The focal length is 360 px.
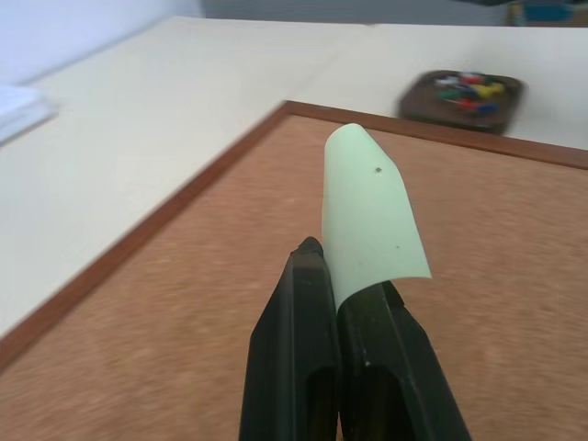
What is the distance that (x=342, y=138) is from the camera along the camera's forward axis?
114 mm

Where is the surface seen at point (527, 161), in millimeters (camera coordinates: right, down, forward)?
(150, -41, 228)

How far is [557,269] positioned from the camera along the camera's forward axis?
0.553 ft

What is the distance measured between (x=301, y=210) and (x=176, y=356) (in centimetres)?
10.8

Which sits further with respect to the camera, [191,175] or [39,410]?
[191,175]

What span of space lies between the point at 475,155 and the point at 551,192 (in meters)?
0.051

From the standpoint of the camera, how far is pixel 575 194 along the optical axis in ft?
0.661

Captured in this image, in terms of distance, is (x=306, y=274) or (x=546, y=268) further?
(x=546, y=268)

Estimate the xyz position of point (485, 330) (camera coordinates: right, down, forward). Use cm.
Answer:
(8.2, 4.5, 15.2)

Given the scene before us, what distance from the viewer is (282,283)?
0.238 feet

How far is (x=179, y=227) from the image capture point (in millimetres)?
228

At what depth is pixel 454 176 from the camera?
227mm

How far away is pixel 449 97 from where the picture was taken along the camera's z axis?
0.299 m

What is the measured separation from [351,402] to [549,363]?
123 mm

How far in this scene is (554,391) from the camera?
0.434ft

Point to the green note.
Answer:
(371, 212)

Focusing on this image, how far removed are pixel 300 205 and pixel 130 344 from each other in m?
0.121

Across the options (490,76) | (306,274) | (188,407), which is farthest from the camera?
(490,76)
